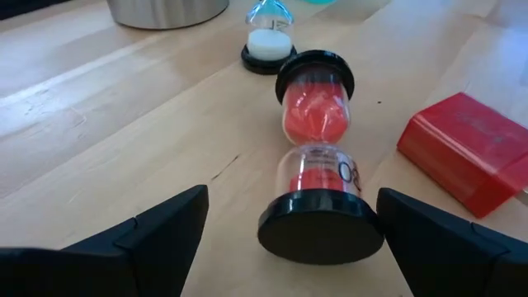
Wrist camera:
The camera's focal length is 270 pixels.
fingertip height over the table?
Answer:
1 inch
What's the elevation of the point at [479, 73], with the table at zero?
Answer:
0 inches
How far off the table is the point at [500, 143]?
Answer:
1 inch
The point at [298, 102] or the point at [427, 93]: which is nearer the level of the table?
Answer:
The point at [427, 93]
